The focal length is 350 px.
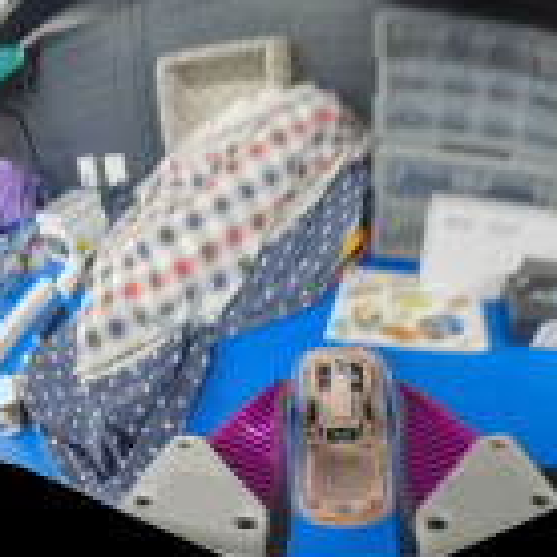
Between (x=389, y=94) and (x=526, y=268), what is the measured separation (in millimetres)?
310

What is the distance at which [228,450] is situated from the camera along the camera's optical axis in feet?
0.324

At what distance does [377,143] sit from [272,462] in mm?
461

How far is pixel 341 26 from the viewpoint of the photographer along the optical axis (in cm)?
50.3

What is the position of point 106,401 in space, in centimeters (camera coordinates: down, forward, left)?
(13.6, 33.8, 19.3)

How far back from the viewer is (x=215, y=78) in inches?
24.94

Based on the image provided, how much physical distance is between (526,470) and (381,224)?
1.609 feet

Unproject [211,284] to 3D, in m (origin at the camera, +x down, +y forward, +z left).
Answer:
(0.008, 0.422, 0.081)

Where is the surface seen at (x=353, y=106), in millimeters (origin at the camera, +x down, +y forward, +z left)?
(-316, 588, -130)

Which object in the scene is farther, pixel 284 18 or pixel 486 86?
pixel 284 18

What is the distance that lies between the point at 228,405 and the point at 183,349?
8.7 cm

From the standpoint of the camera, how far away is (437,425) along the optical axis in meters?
0.102

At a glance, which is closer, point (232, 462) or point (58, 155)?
point (232, 462)

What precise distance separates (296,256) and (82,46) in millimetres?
913

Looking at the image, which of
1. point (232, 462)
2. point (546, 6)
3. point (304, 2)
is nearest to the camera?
point (232, 462)

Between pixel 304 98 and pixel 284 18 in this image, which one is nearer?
pixel 304 98

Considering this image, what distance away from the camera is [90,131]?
87.8cm

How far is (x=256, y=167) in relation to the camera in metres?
0.423

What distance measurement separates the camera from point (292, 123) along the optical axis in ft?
1.458

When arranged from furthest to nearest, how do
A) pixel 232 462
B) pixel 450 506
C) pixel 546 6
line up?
pixel 546 6, pixel 232 462, pixel 450 506

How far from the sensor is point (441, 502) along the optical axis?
65 mm

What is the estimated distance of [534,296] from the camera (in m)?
0.374

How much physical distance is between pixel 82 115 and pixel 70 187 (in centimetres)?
29.8
